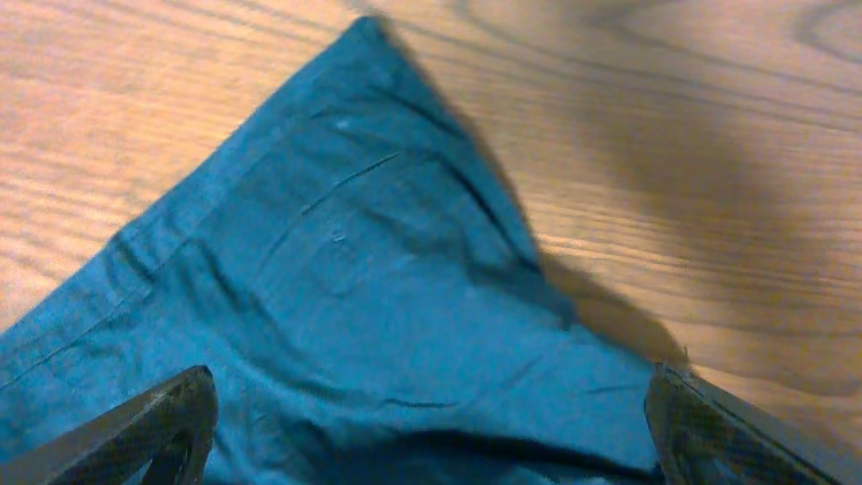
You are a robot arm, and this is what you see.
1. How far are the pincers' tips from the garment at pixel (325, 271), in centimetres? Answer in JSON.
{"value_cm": 17}
